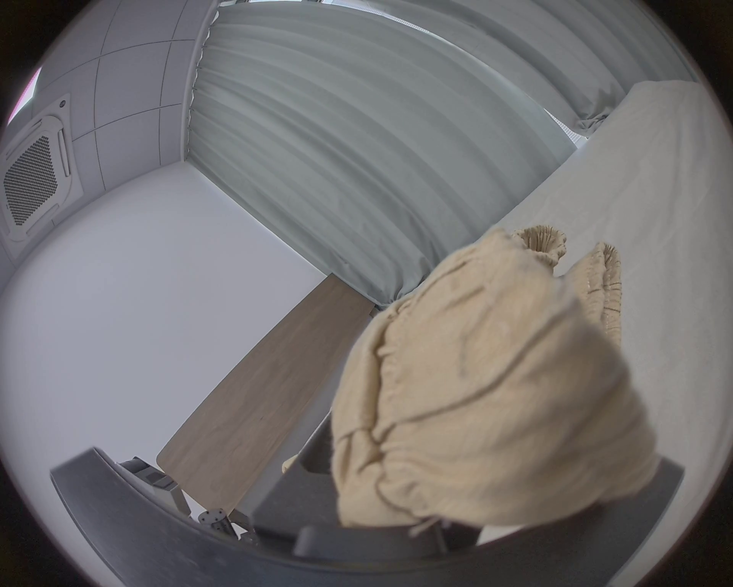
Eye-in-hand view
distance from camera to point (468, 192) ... 781 millimeters
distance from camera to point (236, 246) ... 1220 millimeters
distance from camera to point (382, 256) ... 1196 millimeters
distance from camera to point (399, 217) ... 1016 millimeters
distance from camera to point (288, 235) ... 1335 millimeters
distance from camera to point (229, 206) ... 1351 millimeters
